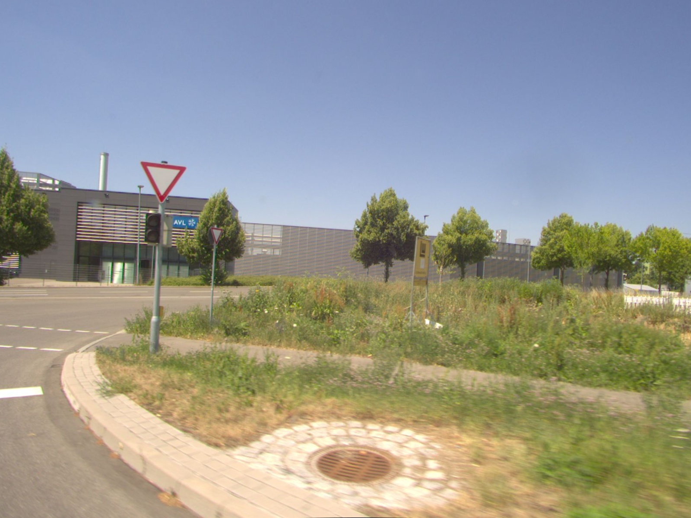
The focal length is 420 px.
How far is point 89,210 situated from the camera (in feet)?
186

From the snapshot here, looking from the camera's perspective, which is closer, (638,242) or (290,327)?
(290,327)

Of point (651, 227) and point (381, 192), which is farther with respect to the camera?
point (651, 227)

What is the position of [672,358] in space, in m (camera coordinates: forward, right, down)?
(8.64, 6.83, 2.00)

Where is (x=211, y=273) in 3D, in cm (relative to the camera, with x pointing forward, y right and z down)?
(3873, -1213, 130)

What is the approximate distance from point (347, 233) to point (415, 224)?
18603mm

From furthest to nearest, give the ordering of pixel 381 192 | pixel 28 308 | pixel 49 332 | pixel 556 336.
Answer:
pixel 381 192 → pixel 28 308 → pixel 49 332 → pixel 556 336

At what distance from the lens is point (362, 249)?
45.6 meters

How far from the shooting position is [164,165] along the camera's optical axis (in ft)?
27.2

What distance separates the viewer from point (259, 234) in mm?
59926

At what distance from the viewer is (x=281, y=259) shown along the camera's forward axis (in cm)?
6024

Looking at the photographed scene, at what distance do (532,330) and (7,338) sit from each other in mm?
13275

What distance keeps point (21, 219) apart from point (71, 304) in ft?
52.6

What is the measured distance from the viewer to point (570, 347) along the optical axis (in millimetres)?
9719

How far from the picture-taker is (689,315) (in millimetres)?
21312

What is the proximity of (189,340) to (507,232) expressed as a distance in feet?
230

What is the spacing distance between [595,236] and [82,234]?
6394cm

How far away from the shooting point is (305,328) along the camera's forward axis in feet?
38.6

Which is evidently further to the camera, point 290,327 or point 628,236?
point 628,236

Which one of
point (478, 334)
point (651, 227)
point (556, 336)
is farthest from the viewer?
point (651, 227)

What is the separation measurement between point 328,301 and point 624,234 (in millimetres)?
58508

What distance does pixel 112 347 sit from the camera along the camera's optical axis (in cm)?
879

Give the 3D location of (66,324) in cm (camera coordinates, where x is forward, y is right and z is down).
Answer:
(1449, -938, 212)
